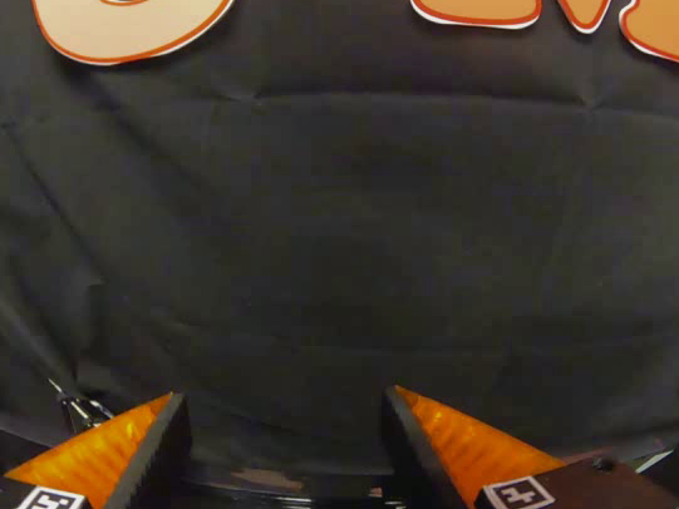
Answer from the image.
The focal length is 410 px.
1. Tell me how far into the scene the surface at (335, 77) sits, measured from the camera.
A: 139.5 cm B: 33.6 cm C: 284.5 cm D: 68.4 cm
B
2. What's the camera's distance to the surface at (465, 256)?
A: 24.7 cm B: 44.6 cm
B
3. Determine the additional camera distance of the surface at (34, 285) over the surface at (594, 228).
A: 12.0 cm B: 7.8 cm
A
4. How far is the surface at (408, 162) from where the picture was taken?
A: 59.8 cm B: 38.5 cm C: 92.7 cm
B
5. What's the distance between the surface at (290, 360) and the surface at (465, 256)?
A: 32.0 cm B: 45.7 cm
A
